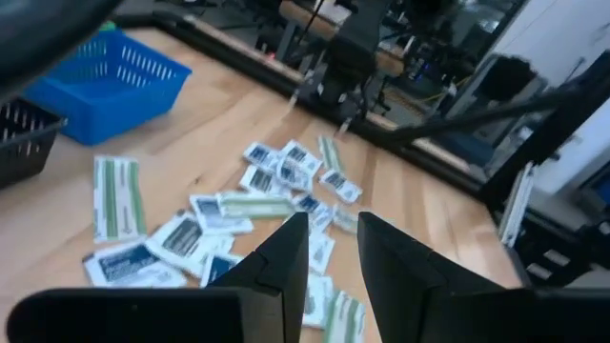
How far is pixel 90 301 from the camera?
35mm

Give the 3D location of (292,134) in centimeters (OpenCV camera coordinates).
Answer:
(-2.3, -6.1, 47.6)

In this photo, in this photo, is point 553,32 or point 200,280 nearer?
point 200,280

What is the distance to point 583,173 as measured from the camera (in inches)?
132.29

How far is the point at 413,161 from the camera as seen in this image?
0.581m

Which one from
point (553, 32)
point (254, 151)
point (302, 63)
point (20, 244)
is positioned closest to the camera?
point (20, 244)

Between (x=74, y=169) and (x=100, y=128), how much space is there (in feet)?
0.139

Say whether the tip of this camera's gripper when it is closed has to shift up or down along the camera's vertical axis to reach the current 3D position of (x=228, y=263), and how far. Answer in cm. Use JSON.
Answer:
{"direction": "down", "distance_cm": 5.2}

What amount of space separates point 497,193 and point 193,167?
0.530 metres

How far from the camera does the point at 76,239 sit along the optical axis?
0.213 m

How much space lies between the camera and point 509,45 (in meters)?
3.584

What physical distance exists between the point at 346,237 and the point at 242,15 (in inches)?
187.64

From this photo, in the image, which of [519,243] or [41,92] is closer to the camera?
[41,92]

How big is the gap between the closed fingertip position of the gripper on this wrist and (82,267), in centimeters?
18.6

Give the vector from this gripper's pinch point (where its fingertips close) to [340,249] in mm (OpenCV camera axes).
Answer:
(25, 58, 208)

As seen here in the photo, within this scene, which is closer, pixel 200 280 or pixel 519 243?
pixel 200 280

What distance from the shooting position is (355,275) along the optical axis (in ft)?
0.974

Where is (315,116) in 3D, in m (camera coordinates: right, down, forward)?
(0.017, -0.107, 0.574)

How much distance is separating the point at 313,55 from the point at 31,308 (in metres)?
2.883

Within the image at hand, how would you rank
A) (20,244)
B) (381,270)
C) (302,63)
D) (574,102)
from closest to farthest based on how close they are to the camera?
(381,270)
(20,244)
(574,102)
(302,63)

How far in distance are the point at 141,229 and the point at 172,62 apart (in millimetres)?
221

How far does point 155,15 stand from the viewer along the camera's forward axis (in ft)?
1.915

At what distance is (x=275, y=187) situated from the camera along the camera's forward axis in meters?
0.353

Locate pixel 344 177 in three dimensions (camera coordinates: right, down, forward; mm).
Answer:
(53, 5, 440)

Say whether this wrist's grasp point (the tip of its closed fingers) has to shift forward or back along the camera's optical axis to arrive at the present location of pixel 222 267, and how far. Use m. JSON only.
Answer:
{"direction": "forward", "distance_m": 0.132}

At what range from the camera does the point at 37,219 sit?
8.35 inches

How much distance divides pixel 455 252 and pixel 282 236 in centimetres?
39.2
